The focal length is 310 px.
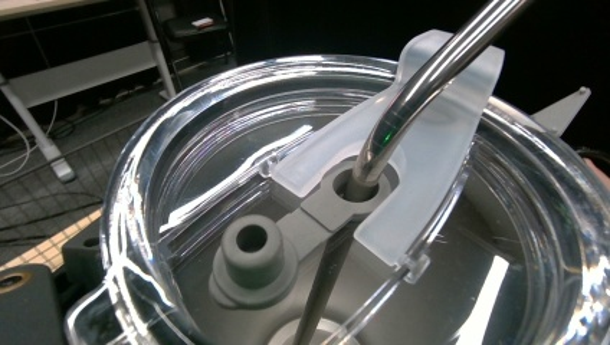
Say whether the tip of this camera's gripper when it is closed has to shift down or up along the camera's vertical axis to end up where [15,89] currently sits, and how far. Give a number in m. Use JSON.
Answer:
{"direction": "up", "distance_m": 0.408}

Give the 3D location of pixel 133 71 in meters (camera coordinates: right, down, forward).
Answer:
(-1.015, -0.601, 1.831)

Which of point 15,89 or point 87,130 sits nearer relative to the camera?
point 15,89

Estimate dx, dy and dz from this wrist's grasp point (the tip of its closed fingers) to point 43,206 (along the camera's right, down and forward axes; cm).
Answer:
(-115.7, 14.0, 124.6)

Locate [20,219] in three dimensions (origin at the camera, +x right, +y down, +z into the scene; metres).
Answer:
(-1.197, 0.196, 1.305)

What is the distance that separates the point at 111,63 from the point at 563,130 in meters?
2.041

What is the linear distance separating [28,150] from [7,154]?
151 millimetres

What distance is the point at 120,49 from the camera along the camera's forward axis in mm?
1743

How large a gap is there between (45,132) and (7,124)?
0.155 meters

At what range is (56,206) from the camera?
135.7cm

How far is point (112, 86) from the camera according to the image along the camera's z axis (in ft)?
6.706

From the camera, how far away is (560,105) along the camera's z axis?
0.335 m

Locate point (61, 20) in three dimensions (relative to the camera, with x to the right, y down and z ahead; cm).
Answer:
(-120.8, -75.3, 153.4)

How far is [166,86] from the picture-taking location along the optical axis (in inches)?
77.63

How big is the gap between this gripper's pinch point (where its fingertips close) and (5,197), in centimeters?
187.9

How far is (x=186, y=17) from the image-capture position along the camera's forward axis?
191.0 cm

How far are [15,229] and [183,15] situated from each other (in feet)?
4.851

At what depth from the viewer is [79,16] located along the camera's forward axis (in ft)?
5.166

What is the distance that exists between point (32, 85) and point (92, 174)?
0.544 metres

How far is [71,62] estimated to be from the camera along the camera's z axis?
162.4 centimetres

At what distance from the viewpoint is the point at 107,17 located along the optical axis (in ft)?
5.420

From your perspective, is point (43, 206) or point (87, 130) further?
point (87, 130)

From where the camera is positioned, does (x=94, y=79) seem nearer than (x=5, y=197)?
No

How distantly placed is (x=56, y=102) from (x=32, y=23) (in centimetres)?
49.4
